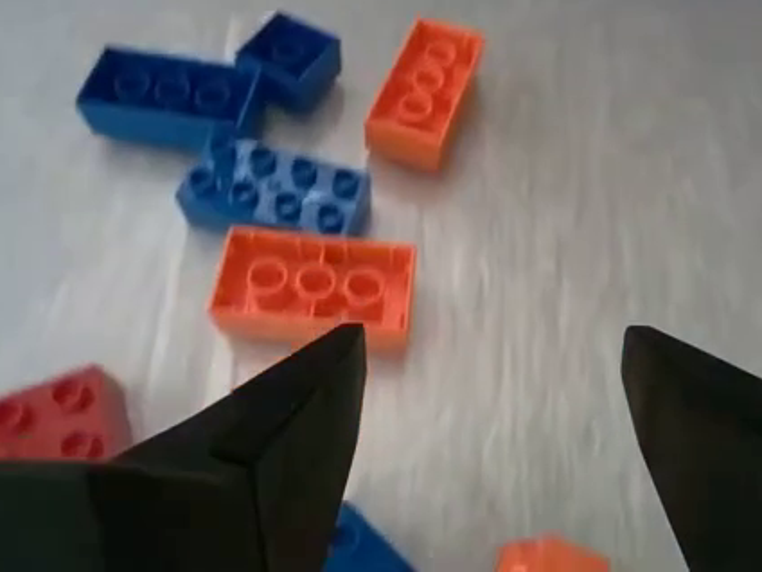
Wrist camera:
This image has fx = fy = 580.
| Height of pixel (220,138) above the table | 2.8 centimeters |
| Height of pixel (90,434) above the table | 2.5 centimeters |
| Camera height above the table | 20.1 centimeters |
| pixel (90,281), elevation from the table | 0.0 centimeters |
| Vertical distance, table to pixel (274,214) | 2.5 centimeters |
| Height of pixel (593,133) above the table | 0.0 centimeters |
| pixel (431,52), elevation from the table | 2.7 centimeters |
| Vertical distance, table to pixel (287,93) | 2.2 centimeters |
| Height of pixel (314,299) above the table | 2.6 centimeters |
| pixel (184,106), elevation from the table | 2.4 centimeters |
